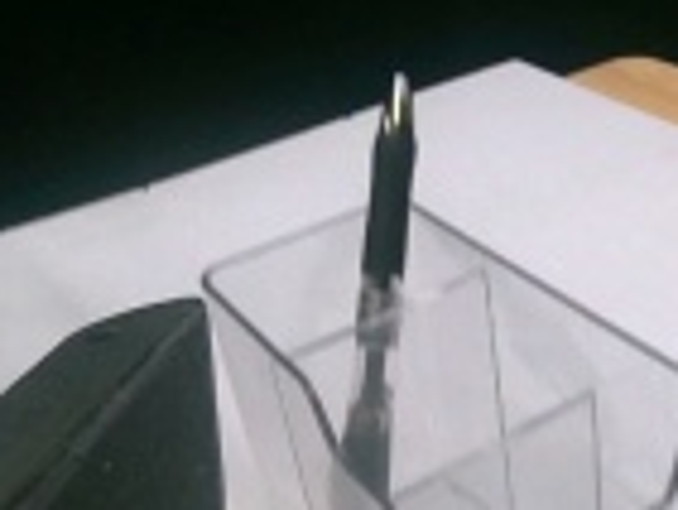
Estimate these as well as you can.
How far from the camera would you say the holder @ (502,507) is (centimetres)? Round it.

23cm

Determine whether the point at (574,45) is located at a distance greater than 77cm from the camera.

yes

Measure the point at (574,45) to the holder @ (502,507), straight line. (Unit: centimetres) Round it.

122cm

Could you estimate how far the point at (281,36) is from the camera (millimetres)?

1155mm

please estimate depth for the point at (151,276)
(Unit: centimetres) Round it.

49cm

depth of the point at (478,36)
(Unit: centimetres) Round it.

129cm

